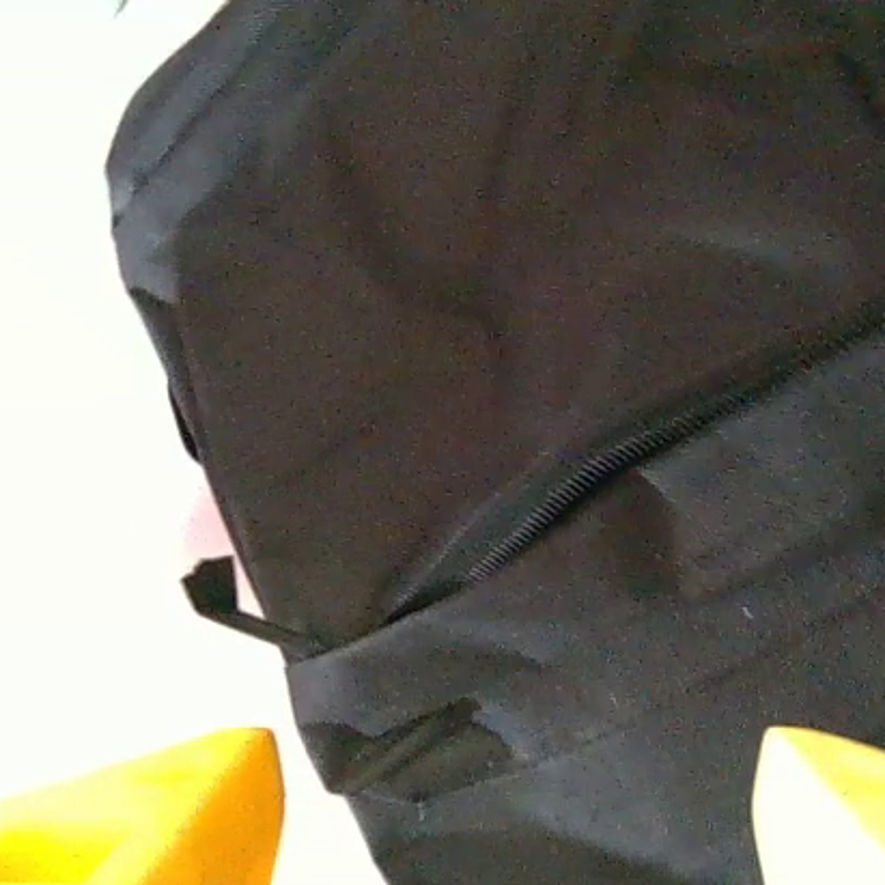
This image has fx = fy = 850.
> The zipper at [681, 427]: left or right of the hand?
right
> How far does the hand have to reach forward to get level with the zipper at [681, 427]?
9.3 cm along the approach axis.
